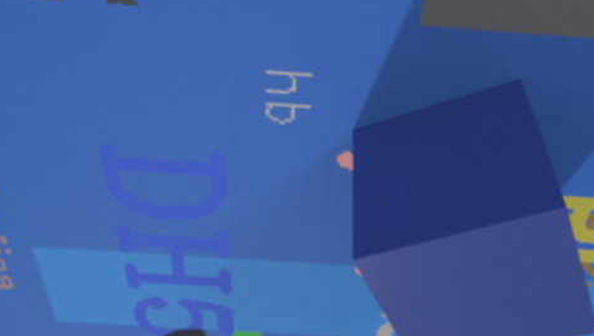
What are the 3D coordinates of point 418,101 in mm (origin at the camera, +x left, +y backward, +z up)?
(-26, -139, 14)

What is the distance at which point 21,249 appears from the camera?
0.180 metres

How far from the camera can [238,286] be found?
0.607 ft

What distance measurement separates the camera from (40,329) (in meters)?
0.204

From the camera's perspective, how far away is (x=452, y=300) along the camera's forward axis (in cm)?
12.3

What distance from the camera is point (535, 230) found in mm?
109

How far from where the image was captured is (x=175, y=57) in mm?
136

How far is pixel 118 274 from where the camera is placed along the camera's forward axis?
185mm

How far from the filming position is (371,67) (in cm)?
13.4

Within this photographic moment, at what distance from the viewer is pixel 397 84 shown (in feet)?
0.446
